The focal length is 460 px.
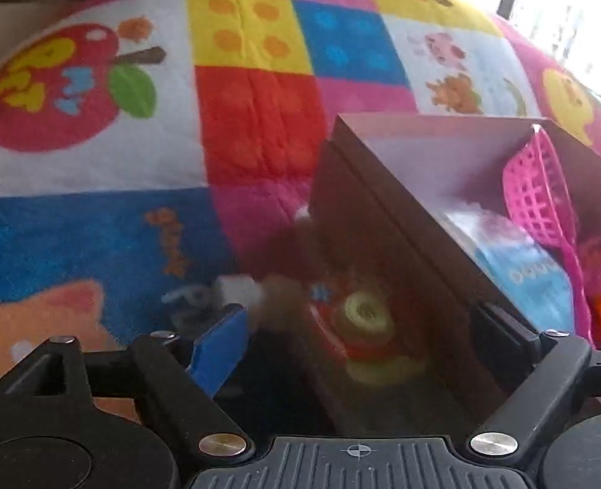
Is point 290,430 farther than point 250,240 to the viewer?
No

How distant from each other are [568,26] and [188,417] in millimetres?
2772

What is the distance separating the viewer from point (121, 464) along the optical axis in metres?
0.060

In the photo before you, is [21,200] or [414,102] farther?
[414,102]

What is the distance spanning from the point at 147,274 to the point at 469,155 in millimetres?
197

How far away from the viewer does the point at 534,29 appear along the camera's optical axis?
2253mm

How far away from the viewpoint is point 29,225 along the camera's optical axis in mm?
220

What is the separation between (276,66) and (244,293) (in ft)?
0.699

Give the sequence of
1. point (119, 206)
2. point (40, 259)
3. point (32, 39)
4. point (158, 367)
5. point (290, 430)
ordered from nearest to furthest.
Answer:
point (158, 367) → point (290, 430) → point (40, 259) → point (119, 206) → point (32, 39)

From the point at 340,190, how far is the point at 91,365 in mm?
169

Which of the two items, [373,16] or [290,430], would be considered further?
[373,16]

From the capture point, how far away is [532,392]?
71 millimetres

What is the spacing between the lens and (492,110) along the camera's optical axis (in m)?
0.432

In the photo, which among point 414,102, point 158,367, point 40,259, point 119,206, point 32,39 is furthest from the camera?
point 414,102

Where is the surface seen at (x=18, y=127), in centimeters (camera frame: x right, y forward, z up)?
(-17.7, 23.9, 6.5)

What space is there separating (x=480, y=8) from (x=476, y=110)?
0.215 meters

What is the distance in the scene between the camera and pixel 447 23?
457 millimetres

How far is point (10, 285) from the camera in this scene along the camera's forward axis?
192 mm

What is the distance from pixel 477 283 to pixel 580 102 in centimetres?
53.6

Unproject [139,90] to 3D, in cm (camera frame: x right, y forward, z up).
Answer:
(-11.0, 28.1, 9.8)

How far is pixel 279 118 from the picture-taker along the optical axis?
321 millimetres

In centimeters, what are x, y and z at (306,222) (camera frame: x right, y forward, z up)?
(0.4, 27.4, 1.3)

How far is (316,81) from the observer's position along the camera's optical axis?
349 mm
